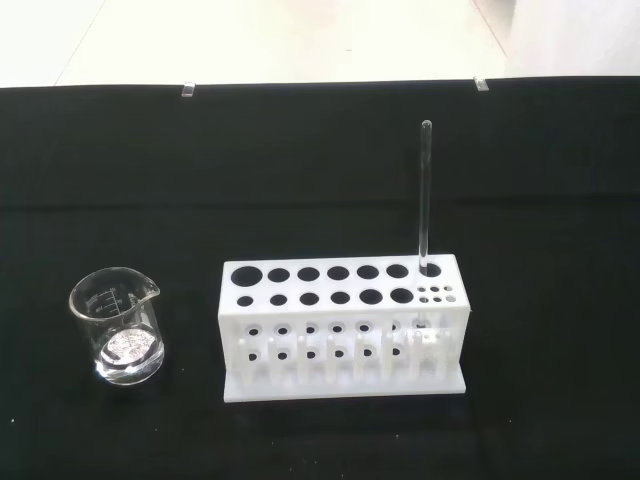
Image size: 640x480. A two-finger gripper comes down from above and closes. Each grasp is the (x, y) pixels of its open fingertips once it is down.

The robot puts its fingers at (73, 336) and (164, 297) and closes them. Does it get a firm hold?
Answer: Yes

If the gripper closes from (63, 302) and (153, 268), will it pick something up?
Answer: No

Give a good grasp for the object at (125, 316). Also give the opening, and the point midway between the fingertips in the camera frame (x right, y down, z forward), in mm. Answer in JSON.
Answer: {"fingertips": [[70, 331], [166, 299]], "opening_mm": 90, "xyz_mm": [-193, 72, 587]}

